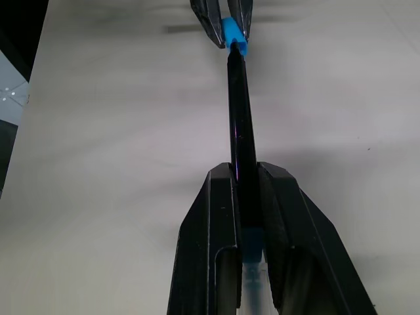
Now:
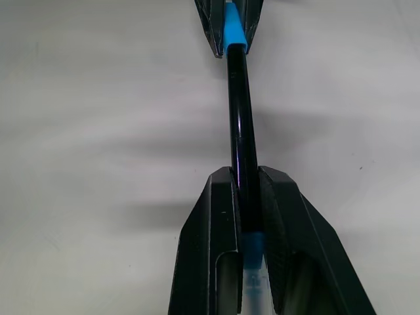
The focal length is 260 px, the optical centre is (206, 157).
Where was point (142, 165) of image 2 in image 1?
[181, 164]
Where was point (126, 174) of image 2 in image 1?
[169, 172]
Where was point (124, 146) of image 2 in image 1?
[165, 152]
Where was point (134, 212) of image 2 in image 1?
[177, 200]
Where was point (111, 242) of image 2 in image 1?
[162, 224]
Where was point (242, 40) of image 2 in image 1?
moved
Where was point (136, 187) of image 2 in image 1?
[178, 181]
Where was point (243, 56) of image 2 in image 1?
[243, 64]
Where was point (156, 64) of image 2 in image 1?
[184, 90]
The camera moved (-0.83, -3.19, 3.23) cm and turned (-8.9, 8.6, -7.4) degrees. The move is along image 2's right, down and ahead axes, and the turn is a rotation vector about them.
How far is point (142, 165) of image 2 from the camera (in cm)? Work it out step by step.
In image 1: (181, 164)
Lens distortion: small
With the camera's turn undone = (181, 164) rotated by (8.9, -8.6, 7.4) degrees = (142, 117)
Shift in y = 117 − 165 = -48 px
Pixels from centre = 117 − 157 = -40 px
Depth = (focal length × move down − pixels from centre × move ahead) ÷ shift = (260 × (-3.19) − (-40) × 3.23) ÷ (-48) = (-829.4 − (-129.2)) ÷ (-48) = -700.2 ÷ (-48) = 14.6 cm
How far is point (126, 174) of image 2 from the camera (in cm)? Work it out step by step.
In image 1: (169, 172)
Lens distortion: small
With the camera's turn undone = (169, 172) rotated by (8.9, -8.6, 7.4) degrees = (129, 124)
Shift in y = 124 − 174 = -50 px
Pixels from centre = 124 − 157 = -33 px
Depth = (focal length × move down − pixels from centre × move ahead) ÷ shift = (260 × (-3.19) − (-33) × 3.23) ÷ (-50) = (-829.4 − (-106.59)) ÷ (-50) = -722.81 ÷ (-50) = 14.5 cm
